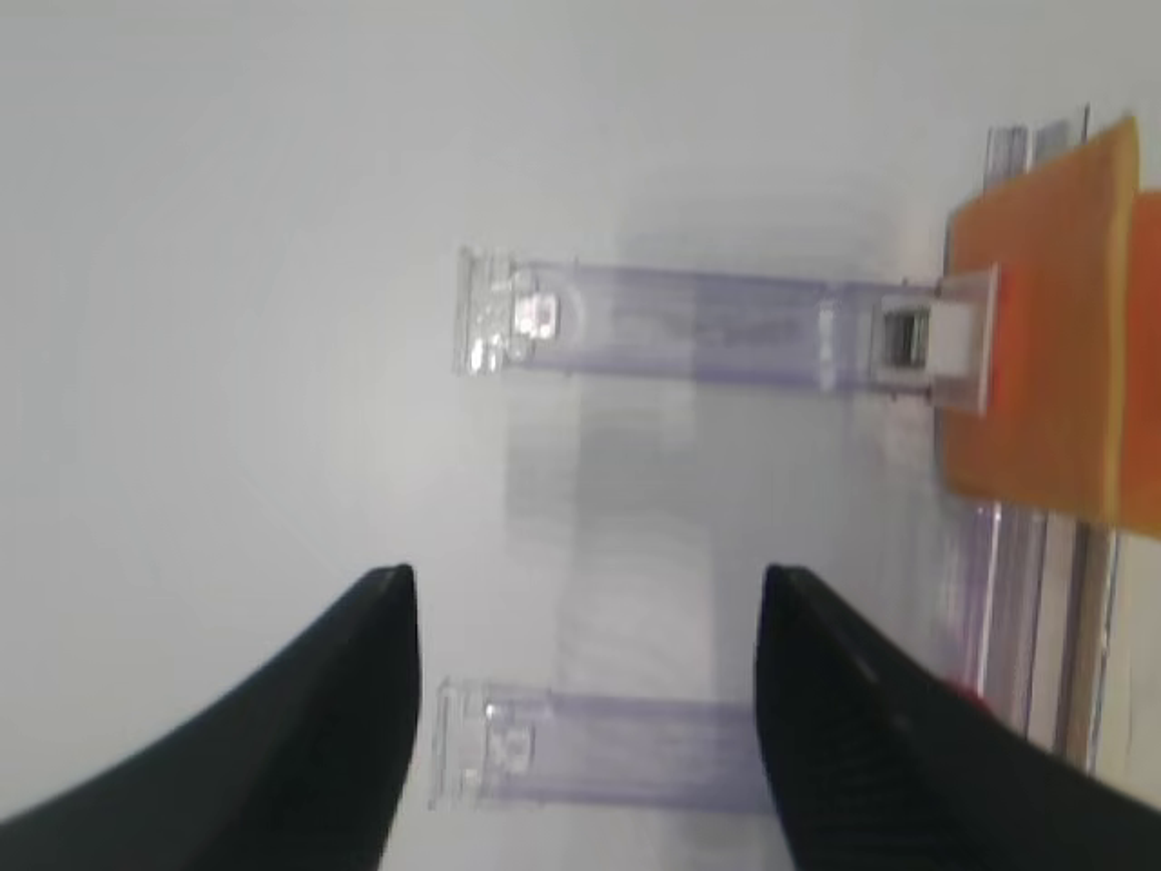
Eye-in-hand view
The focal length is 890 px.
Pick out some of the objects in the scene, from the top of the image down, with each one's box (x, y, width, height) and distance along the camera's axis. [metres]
1. clear plastic tube: [960, 107, 128, 628]; 0.290 m
2. orange box: [940, 120, 199, 404]; 0.216 m
3. clear plastic tube: [455, 249, 479, 145]; 0.288 m
4. clear plastic tube: [432, 680, 341, 133]; 0.294 m

